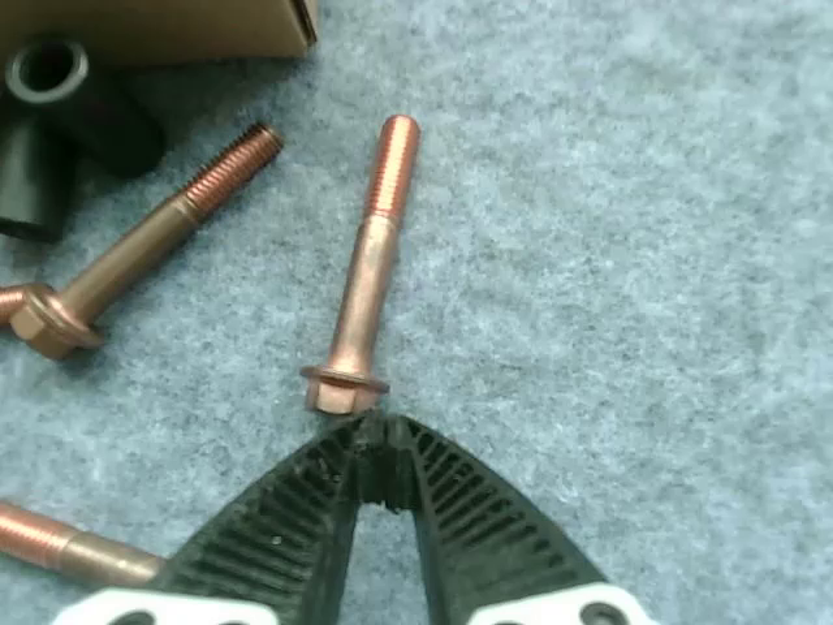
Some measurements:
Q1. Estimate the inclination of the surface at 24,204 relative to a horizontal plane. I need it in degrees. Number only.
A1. 33

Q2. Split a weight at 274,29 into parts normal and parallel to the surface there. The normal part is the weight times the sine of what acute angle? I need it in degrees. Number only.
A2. 1

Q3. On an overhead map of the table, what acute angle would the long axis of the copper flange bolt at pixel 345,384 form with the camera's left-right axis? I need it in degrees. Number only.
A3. 83

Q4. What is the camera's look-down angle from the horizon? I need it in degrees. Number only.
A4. 80

